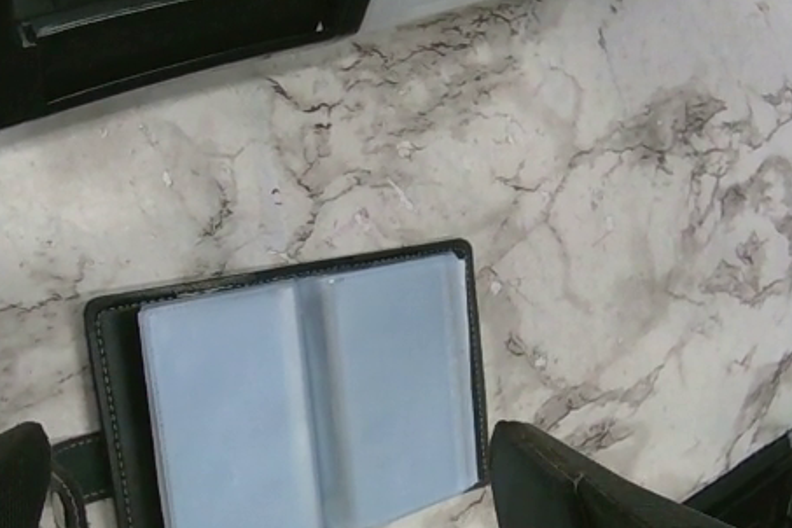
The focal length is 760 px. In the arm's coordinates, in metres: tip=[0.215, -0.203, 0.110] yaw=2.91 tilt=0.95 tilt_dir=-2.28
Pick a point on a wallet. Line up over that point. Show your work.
Wallet: pixel (291, 376)
Going straight down, the gripper lands at: (110, 388)
Error right in the picture ≈ 0.063 m
Error up in the picture ≈ 0.000 m
Picture right, in the arm's axes = (cos(yaw), sin(yaw)) = (cos(2.91), sin(2.91)) = (-0.973, 0.230)
Picture up, in the arm's axes = (-sin(yaw), cos(yaw)) = (-0.230, -0.973)
Move = error right × picture right + error up × picture up = 0.063 × (-0.973, 0.230) + 0.000 × (-0.230, -0.973) = (-0.061, 0.014) m
Target = tip + move = (0.215, -0.203) + (-0.061, 0.014) = (0.154, -0.189) m
Length of the move = √((-0.061)² + 0.014²) = 0.063 m
Lined up before moving (within 0.02 m)? 0.063 ≥ 0.02, so no
